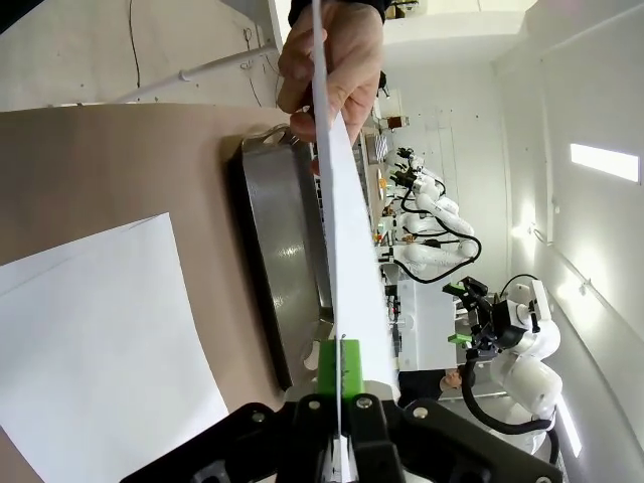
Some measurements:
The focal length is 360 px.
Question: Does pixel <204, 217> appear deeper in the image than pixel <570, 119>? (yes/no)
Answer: No.

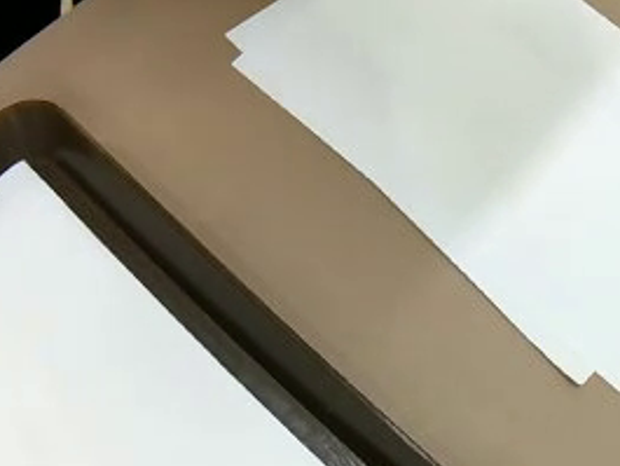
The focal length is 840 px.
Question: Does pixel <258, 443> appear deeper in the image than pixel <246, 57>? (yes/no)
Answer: No.

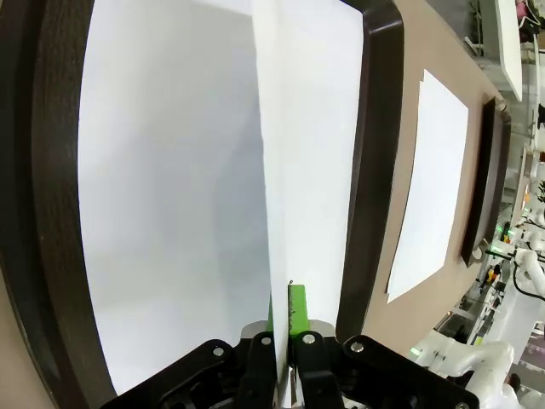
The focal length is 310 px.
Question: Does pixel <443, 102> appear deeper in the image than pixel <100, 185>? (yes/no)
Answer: Yes.

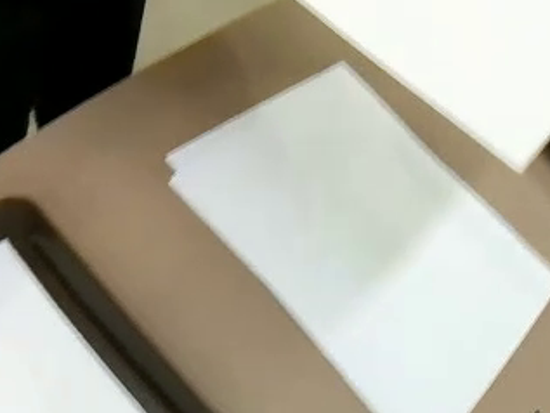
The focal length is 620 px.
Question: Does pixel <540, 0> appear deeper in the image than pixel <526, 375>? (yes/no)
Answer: No.

